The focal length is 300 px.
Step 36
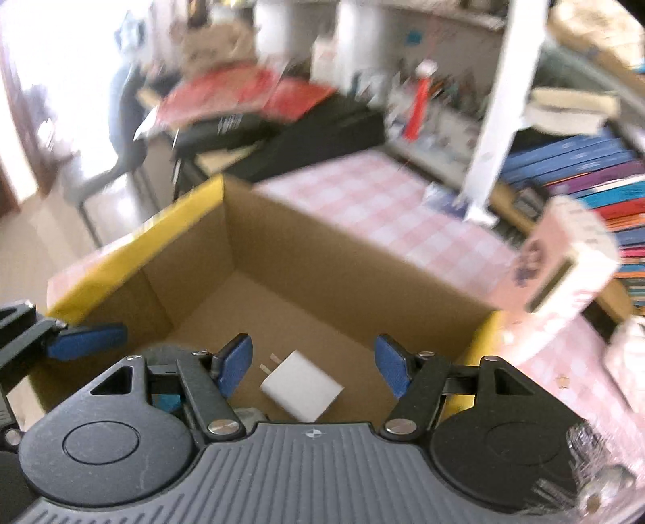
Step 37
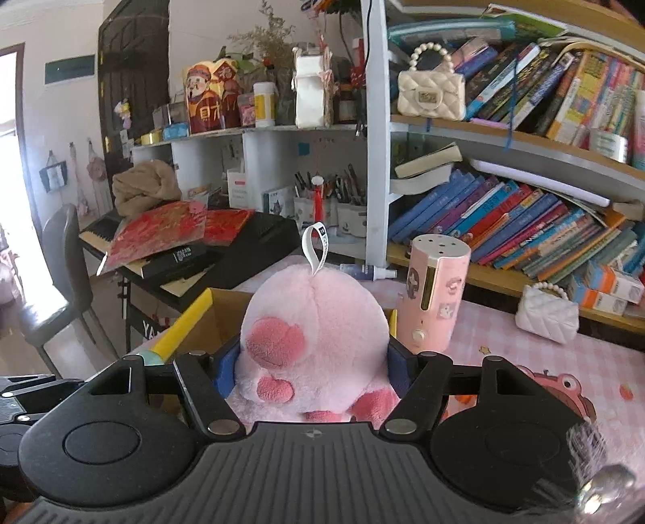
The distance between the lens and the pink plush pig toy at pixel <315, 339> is 4.1 inches.
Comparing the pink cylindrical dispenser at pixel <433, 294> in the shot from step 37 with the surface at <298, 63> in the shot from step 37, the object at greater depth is the surface at <298, 63> in the shot from step 37.
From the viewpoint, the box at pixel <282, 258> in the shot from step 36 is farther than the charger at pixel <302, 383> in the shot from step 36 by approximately 1.5 inches.
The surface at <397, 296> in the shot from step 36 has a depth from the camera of 8.0 inches.
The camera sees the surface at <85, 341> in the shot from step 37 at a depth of 58.5 inches.
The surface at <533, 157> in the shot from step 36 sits 14.1 inches from the camera.
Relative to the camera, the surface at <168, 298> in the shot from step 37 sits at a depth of 23.0 inches.
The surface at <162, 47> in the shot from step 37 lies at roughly 44.3 inches from the camera.
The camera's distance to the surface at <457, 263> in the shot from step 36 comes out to 13.8 inches.
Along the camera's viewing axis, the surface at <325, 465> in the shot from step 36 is 1.8 inches out.
